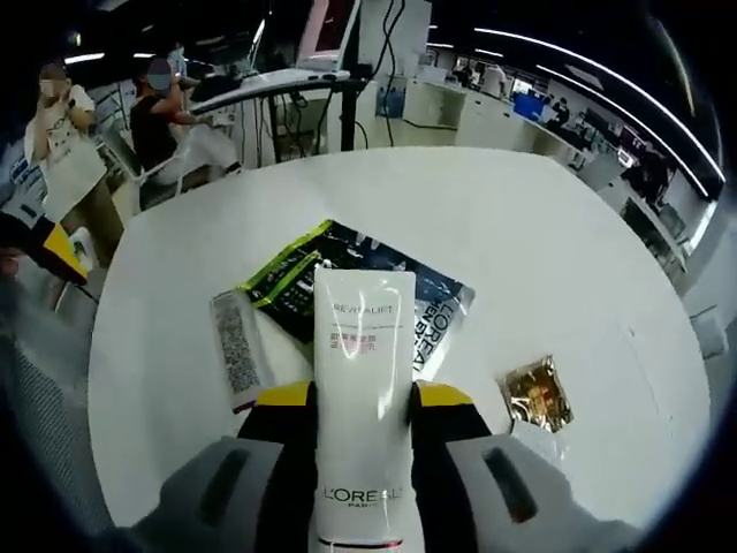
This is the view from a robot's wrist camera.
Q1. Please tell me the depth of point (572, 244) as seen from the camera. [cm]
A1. 26.9

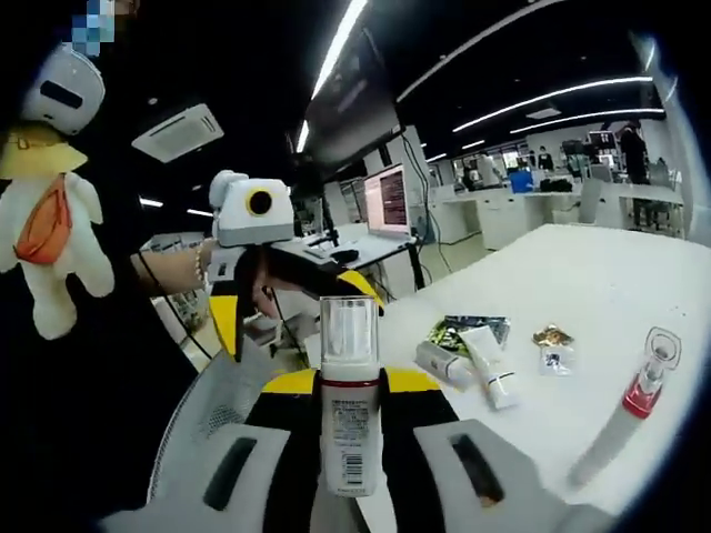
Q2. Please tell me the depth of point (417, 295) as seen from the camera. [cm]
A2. 64.4

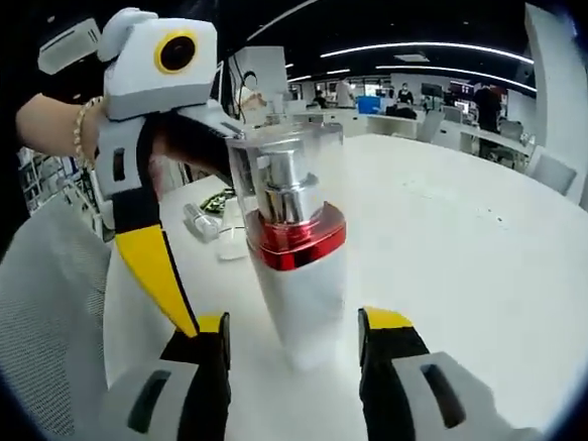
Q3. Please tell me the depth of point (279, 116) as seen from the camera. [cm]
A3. 361.4

